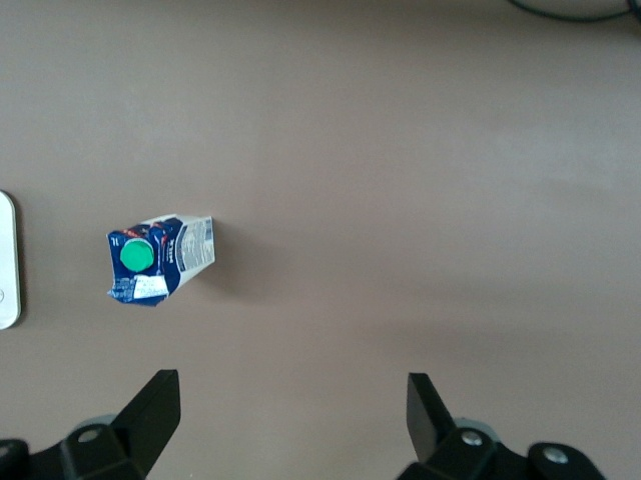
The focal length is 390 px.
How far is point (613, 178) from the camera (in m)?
0.600
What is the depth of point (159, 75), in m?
0.563
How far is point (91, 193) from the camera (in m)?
0.586
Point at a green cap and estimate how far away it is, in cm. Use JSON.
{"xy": [136, 254], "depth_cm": 39.6}
